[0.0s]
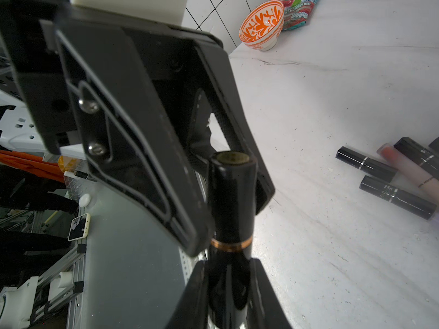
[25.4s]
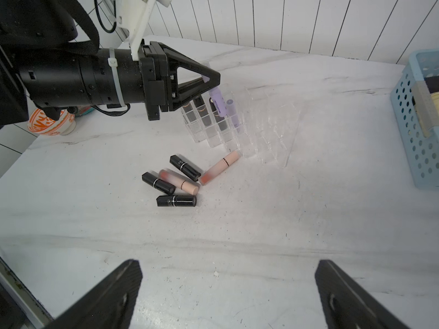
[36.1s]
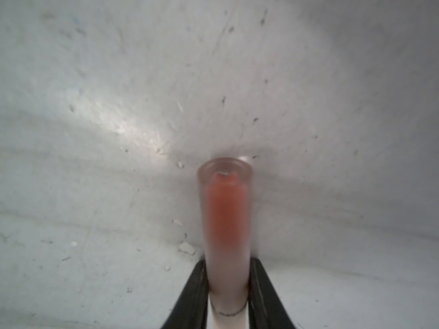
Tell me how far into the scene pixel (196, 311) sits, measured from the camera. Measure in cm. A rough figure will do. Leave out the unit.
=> 6
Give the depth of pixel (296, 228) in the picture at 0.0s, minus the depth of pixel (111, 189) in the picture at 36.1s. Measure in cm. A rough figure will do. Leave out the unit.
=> 23
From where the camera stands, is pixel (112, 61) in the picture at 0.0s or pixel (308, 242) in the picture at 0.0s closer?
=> pixel (112, 61) in the picture at 0.0s
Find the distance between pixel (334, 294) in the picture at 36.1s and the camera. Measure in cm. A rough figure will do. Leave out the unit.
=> 10
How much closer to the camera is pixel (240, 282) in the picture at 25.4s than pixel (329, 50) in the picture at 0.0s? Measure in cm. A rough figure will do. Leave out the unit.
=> 9
